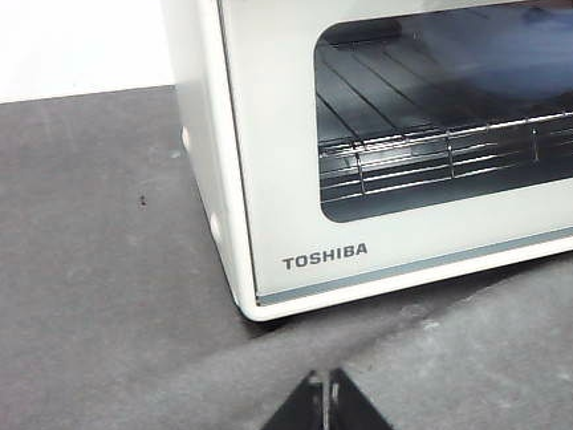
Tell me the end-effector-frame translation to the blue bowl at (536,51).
10.4 centimeters to the right; 5.5 centimeters up; 21.4 centimeters forward
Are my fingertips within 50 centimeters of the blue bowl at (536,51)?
Yes
